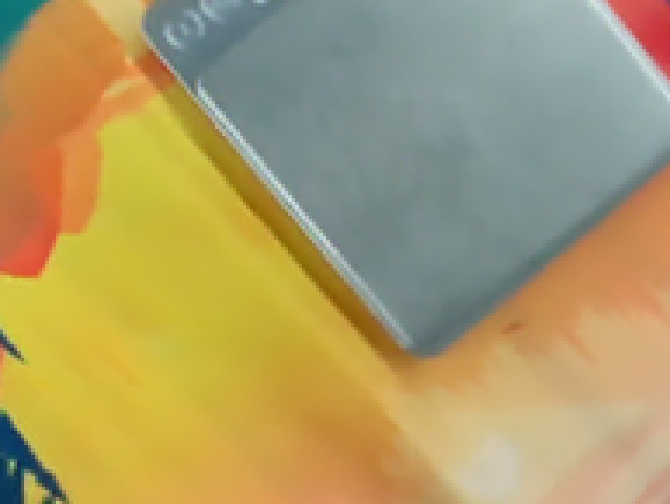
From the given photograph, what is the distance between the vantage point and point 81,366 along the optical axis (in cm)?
46.9

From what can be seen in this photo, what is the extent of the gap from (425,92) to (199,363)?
0.104 meters

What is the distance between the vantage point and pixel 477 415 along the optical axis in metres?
0.470

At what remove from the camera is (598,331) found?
0.470 metres

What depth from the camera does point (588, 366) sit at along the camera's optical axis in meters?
0.470

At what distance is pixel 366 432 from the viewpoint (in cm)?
46.9

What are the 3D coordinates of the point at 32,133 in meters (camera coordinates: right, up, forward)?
(-0.088, 0.034, 0.467)

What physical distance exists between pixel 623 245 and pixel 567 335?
0.104ft

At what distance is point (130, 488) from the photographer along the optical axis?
0.469m

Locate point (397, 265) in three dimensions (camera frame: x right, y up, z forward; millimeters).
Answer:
(18, -4, 458)

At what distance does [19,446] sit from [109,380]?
0.110ft

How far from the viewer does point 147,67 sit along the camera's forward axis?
466 mm

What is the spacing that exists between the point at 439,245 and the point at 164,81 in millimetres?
93

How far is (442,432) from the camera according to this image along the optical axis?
469 mm

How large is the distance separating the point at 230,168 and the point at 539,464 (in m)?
0.128

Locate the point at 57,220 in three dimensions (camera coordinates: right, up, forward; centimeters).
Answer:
(-8.2, 0.9, 46.8)

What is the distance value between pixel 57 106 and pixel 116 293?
0.057 metres

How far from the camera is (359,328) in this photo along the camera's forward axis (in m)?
0.468
